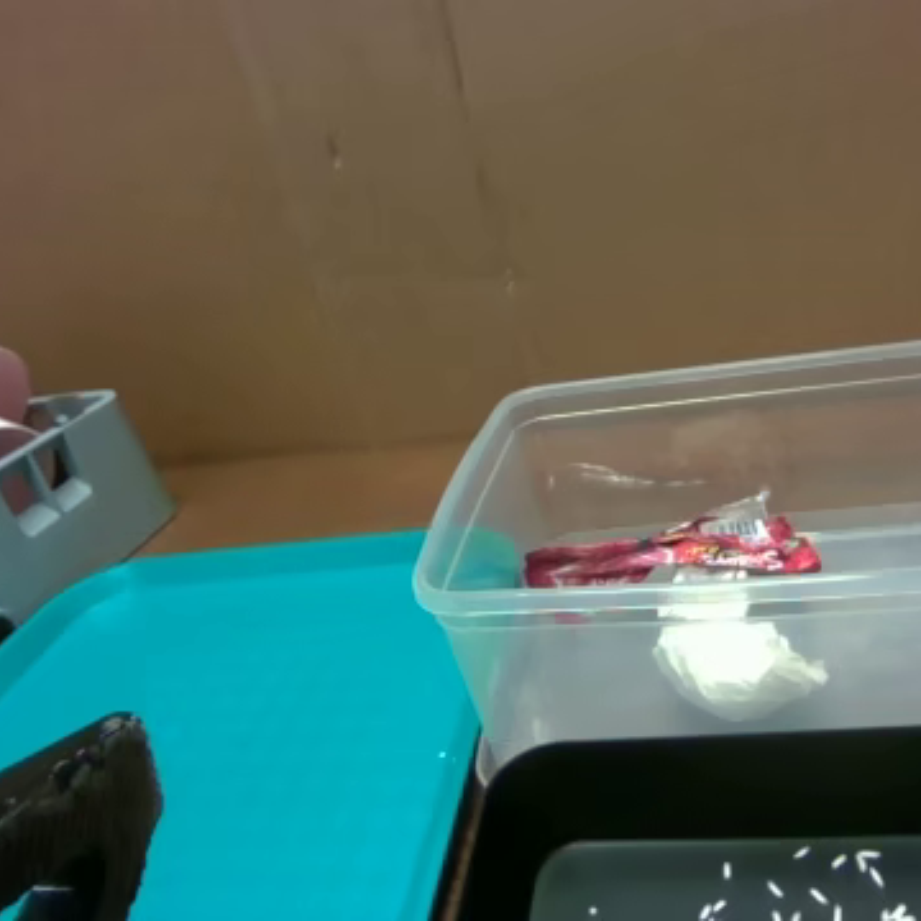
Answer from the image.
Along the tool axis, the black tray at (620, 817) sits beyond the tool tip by 5.7 inches.
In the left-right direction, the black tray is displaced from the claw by 1.0 inches to the right.
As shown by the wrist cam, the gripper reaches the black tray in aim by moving down.
